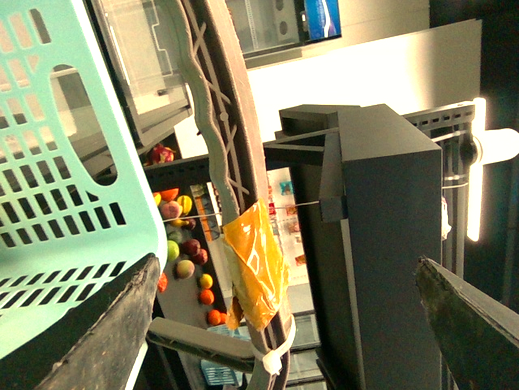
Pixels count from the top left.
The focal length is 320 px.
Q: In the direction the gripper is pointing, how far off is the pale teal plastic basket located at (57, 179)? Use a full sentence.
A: For the fingertips to be even with the pale teal plastic basket located at (57, 179), the arm must advance 183 mm.
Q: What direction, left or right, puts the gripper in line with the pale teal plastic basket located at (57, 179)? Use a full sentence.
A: The pale teal plastic basket located at (57, 179) lies to the gripper's left.
